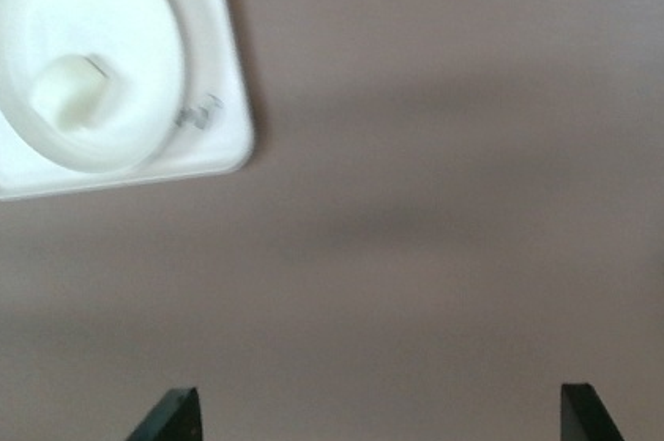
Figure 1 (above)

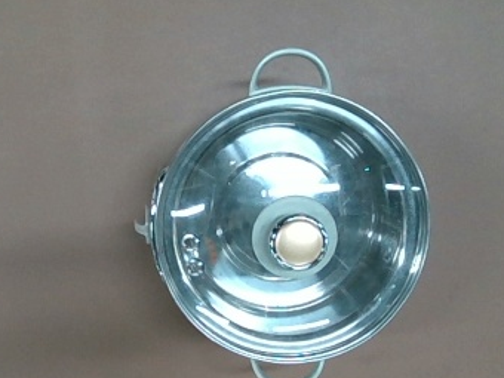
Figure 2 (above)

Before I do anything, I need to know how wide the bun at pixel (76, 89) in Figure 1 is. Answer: About 5.9 cm.
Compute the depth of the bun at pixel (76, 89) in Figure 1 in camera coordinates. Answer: About 50.6 cm.
